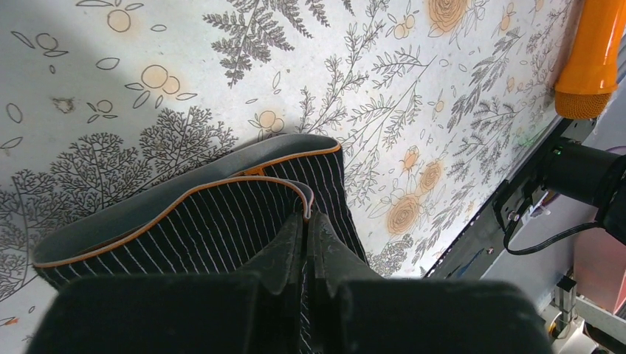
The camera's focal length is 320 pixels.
If you measured straight from point (236, 82) to point (356, 152) with a ruler, what would you get?
[1] 99 mm
[2] 161 mm
[3] 37 mm
[4] 60 mm
[1] 99 mm

Along the viewing direction, how far away is point (275, 166)?
[1] 93 mm
[2] 175 mm
[2] 175 mm

How far is it from point (188, 195) over to point (586, 200)?
[1] 428 mm
[2] 253 mm
[1] 428 mm

Between point (189, 59) and point (287, 176), what's the distance?
[1] 152 mm
[2] 78 mm
[2] 78 mm

